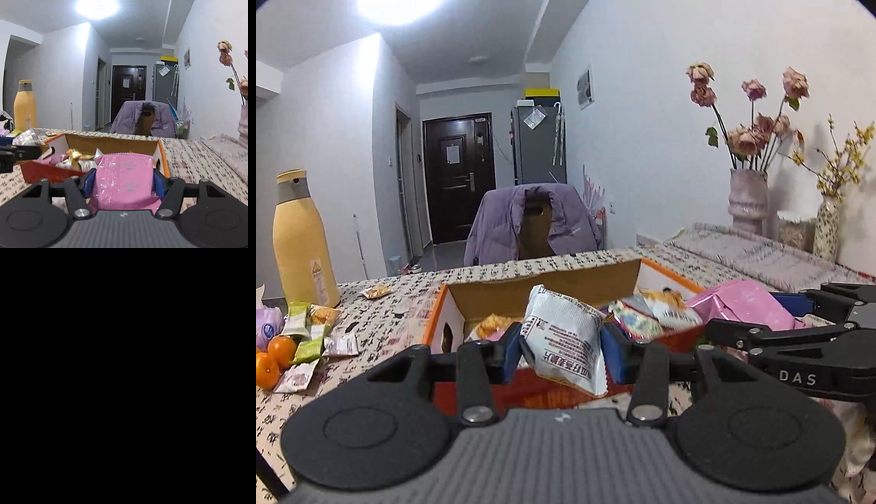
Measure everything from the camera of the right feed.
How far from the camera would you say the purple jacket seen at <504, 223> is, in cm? 125.2 cm
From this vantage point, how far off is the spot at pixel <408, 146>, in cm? 344.0 cm
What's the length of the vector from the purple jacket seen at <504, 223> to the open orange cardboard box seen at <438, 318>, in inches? 38.2 in
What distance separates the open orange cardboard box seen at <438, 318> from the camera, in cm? 31.4 cm
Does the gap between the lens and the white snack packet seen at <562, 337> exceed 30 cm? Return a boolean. False
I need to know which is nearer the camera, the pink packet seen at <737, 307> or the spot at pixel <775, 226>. The pink packet seen at <737, 307>
